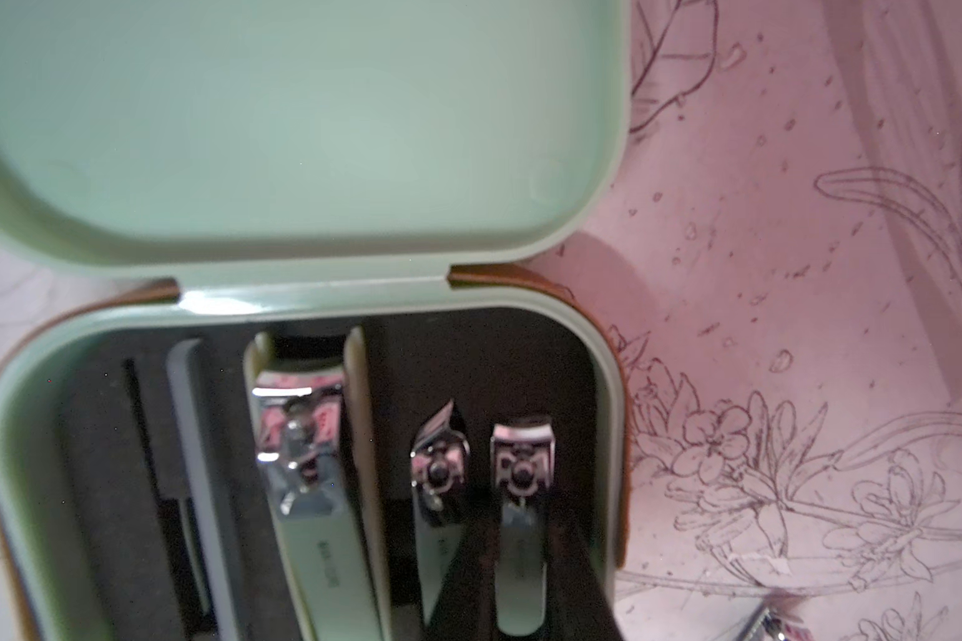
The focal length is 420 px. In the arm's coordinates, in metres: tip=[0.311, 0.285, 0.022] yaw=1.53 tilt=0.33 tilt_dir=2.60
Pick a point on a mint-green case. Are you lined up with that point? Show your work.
Mint-green case: at (289, 115)
Going straight down, the gripper lands at: (523, 523)
Error right in the picture ≈ -0.041 m
Error up in the picture ≈ 0.080 m
Picture right, in the arm's axes = (cos(yaw), sin(yaw)) = (cos(1.53), sin(1.53)) = (0.041, 0.999)
Picture up, in the arm's axes = (-sin(yaw), cos(yaw)) = (-0.999, 0.041)
Move = error right × picture right + error up × picture up = -0.041 × (0.041, 0.999) + 0.080 × (-0.999, 0.041) = (-0.082, -0.038) m
Target = tip + move = (0.311, 0.285) + (-0.082, -0.038) = (0.229, 0.247) m
Length of the move = √((-0.082)² + (-0.038)²) = 0.090 m
Lined up (within 0.02 m)? 0.090 ≥ 0.02, so no
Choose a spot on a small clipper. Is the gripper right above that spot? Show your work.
Small clipper: at (439, 453)
Going straight down, the gripper lands at: (523, 523)
Error right in the picture ≈ -0.018 m
Error up in the picture ≈ 0.020 m
Picture right, in the arm's axes = (cos(yaw), sin(yaw)) = (cos(1.53), sin(1.53)) = (0.041, 0.999)
Picture up, in the arm's axes = (-sin(yaw), cos(yaw)) = (-0.999, 0.041)
Move = error right × picture right + error up × picture up = -0.018 × (0.041, 0.999) + 0.020 × (-0.999, 0.041) = (-0.021, -0.017) m
Target = tip + move = (0.311, 0.285) + (-0.021, -0.017) = (0.290, 0.268) m
Length of the move = √((-0.021)² + (-0.017)²) = 0.027 m
Lined up (within 0.02 m)? 0.027 ≥ 0.02, so no
